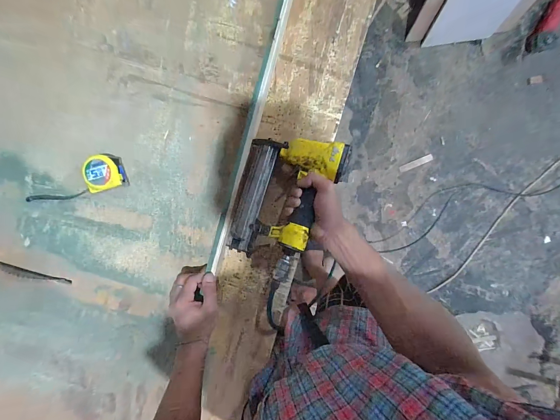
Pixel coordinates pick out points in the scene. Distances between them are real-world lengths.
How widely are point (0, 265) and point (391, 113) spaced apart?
4.845ft

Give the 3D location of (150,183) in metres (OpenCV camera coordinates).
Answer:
(-0.257, -0.053, 0.534)

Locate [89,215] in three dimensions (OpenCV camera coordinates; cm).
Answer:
(-38.4, 1.0, 54.2)

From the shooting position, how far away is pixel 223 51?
51.5 cm

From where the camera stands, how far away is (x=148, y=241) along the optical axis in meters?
0.541

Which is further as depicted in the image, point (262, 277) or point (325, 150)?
point (262, 277)

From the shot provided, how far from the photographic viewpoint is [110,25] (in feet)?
1.703

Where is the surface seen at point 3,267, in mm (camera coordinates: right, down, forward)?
(-568, 119, 552)

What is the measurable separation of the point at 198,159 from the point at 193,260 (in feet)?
0.660

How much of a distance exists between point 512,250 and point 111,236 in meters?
1.665

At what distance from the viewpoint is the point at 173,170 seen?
53.0cm

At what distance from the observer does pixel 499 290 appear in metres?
1.308

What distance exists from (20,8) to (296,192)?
2.071ft

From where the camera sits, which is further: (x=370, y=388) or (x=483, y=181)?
(x=483, y=181)

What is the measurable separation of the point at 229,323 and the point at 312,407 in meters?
0.307

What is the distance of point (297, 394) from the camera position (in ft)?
0.987

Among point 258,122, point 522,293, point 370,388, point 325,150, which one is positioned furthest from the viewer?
point 522,293

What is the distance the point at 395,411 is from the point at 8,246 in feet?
2.411

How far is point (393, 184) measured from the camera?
1.330m

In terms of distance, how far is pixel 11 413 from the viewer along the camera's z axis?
60.4 centimetres

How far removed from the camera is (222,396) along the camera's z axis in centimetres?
54.7

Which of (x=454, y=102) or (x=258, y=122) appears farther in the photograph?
(x=454, y=102)

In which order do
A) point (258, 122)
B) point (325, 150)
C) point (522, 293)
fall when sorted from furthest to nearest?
point (522, 293)
point (258, 122)
point (325, 150)
